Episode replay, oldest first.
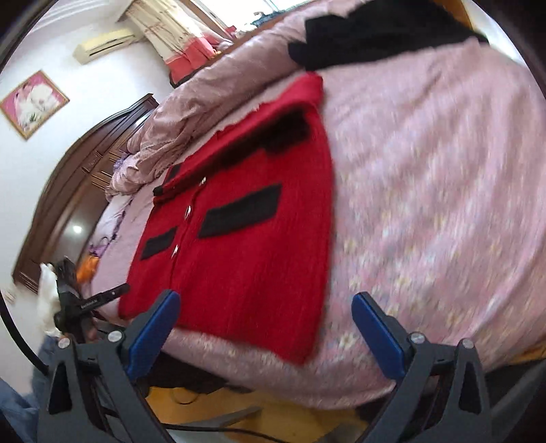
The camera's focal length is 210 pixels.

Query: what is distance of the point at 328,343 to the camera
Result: 114 millimetres
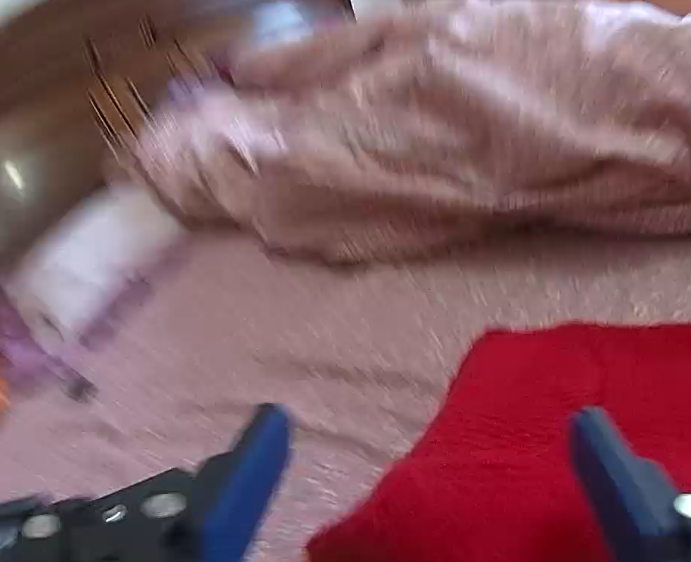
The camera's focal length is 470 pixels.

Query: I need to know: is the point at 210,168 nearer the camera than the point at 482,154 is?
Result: no
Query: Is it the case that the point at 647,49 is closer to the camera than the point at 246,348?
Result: yes
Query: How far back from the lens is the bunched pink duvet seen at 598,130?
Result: 313 millimetres
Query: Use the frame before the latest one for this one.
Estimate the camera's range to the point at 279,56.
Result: 426 millimetres
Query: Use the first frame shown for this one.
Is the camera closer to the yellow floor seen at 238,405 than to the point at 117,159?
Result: yes
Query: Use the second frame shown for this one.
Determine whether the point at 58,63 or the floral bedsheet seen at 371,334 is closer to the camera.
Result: the floral bedsheet seen at 371,334
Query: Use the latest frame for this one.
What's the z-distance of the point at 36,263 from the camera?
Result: 752 millimetres
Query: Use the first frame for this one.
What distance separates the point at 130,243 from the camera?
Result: 504 millimetres
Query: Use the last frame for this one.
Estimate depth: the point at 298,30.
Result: 1505 millimetres
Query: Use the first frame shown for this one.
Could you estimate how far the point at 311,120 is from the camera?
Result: 223 millimetres
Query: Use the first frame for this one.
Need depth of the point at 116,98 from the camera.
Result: 1328 millimetres
